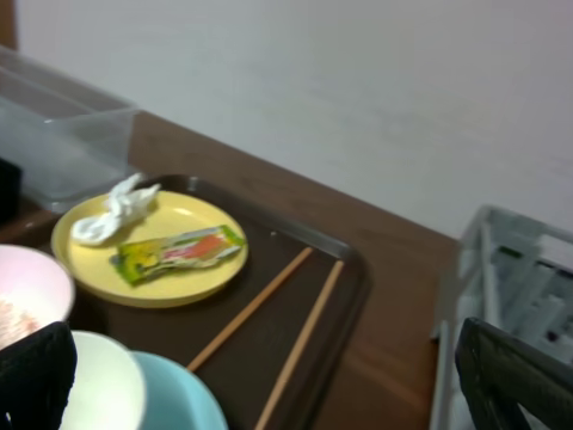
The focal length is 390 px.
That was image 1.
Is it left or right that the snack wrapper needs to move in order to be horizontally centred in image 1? Right.
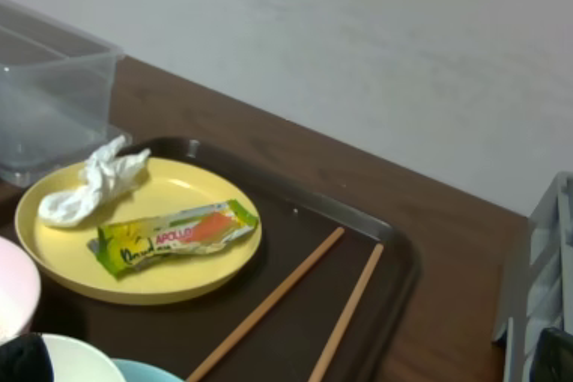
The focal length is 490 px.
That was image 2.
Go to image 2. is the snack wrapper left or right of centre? Left.
